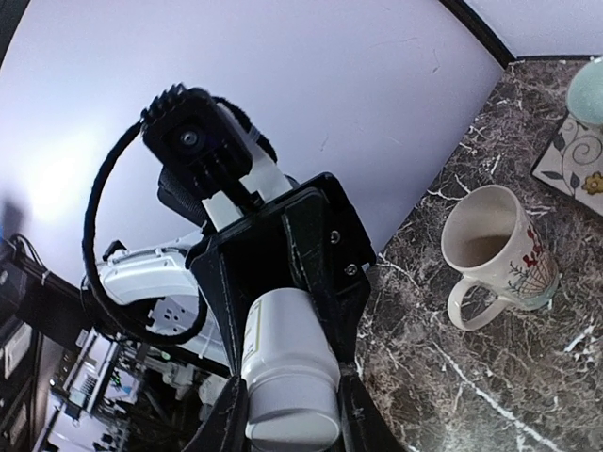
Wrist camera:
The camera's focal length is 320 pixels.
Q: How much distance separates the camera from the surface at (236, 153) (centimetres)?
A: approx. 14.2 cm
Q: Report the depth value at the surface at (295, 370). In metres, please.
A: approx. 0.088 m
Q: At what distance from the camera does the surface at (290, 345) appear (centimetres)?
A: approx. 9.6 cm
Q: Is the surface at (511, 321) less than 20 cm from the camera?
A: nope
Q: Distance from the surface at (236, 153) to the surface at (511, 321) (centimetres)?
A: approx. 36.2 cm
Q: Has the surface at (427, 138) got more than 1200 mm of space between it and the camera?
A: nope
